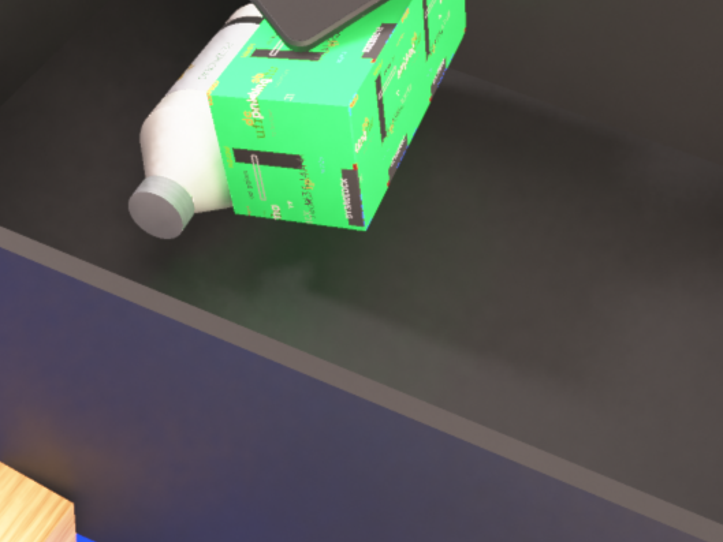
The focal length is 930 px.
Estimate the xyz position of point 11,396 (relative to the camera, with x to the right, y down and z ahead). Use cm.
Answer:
(-12.1, 4.3, 31.6)

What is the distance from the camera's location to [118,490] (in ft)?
1.111

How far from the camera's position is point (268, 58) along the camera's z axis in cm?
43.1

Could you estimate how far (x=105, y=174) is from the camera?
1.677ft

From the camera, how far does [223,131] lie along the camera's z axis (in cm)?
42.6

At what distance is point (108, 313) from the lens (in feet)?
0.855

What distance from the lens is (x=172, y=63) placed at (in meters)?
0.584

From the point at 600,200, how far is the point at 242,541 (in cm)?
33.9

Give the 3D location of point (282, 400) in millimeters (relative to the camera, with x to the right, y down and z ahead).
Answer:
(-22, 36, 262)

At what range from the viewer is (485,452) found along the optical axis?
24.6cm

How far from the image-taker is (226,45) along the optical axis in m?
0.503

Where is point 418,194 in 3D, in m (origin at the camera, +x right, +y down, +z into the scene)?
(0.033, -0.045, 0.550)

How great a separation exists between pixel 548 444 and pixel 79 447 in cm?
22.9

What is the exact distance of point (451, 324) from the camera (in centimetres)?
49.1

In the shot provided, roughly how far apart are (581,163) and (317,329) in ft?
0.741
